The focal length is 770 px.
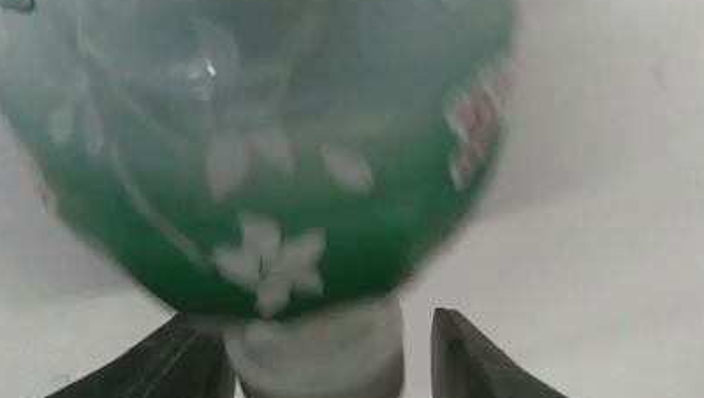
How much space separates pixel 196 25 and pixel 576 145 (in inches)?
3.63

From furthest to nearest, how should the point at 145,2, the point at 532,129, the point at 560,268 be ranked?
1. the point at 560,268
2. the point at 532,129
3. the point at 145,2

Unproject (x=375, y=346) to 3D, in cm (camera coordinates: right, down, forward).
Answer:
(0.4, 2.7, 14.0)

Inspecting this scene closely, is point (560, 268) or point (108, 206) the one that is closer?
point (108, 206)

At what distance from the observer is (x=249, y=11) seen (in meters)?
0.101

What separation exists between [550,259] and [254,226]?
0.095 meters

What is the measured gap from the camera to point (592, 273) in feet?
0.603

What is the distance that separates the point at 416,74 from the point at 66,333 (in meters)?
0.098

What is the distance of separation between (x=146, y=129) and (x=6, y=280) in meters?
0.069

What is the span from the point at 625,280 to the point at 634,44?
6.3 cm

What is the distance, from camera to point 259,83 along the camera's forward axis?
0.102 metres

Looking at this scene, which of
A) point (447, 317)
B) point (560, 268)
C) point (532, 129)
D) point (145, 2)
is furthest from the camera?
point (560, 268)

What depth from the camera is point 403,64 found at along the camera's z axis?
10.8 cm

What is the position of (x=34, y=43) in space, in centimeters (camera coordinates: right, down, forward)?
(-4.2, -2.1, 10.2)

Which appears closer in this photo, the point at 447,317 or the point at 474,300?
the point at 447,317

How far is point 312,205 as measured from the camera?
0.347 ft

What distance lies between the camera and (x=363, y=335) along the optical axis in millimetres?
135

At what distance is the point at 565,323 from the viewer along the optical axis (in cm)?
19.1

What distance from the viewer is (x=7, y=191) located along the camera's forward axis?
140 mm

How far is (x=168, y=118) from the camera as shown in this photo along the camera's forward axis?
0.101m

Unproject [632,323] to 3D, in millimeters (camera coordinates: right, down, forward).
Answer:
(73, 32, 197)

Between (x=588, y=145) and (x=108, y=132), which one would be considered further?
(x=588, y=145)

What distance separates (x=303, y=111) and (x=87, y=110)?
0.094 feet
